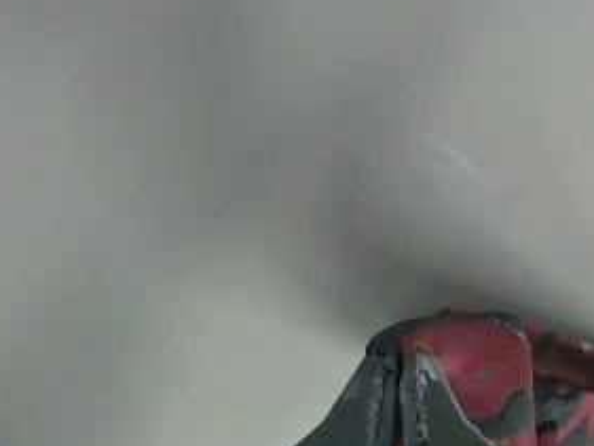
depth of pixel column 294, row 419 relative to pixel column 512, row 32, how much more
A) 4.3cm B) 6.3cm
=> A
Camera distance of pixel column 390, row 273?
A) 27.0cm B) 41.8cm C) 64.5cm D) 99.8cm
=> A
Guess how far pixel column 529, row 106 is from the lens.
A) 16.4cm B) 39.7cm C) 25.5cm D) 61.7cm
=> C
the depth at pixel column 110, row 180?
A) 23.9cm B) 39.3cm C) 14.5cm
=> A
